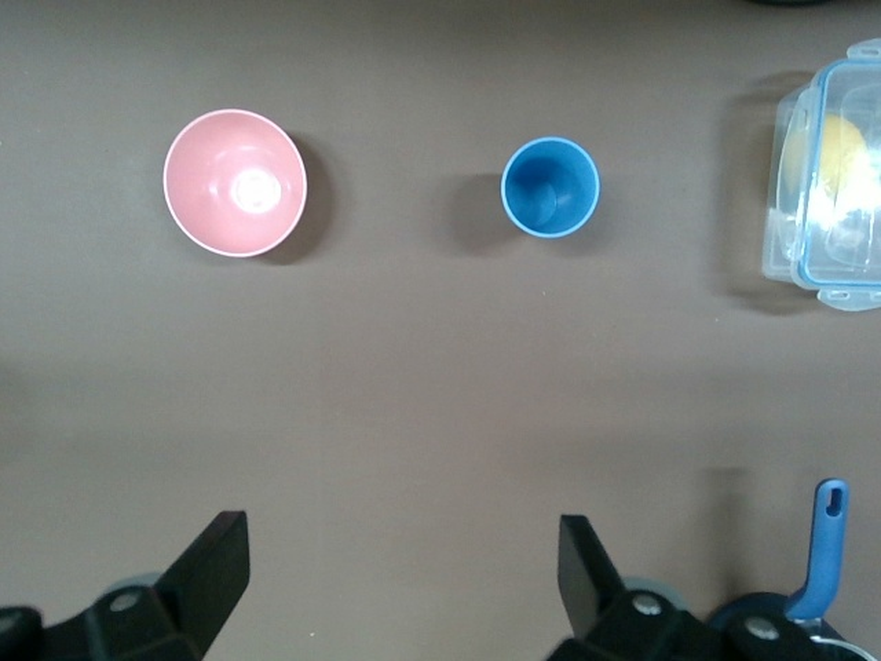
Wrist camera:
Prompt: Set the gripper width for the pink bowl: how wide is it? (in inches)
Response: 5.3 in

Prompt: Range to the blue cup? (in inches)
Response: 20.4 in

